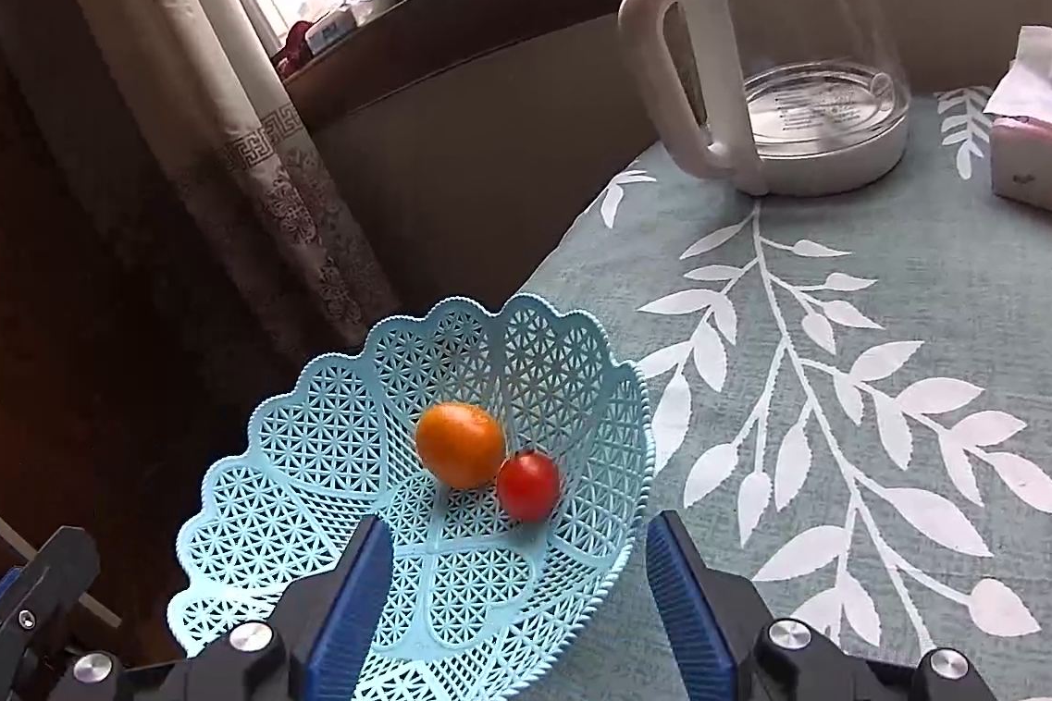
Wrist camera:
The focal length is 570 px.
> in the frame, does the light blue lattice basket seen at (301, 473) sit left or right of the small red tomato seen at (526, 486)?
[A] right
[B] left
[B]
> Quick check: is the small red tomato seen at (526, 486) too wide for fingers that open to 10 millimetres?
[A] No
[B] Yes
[B]
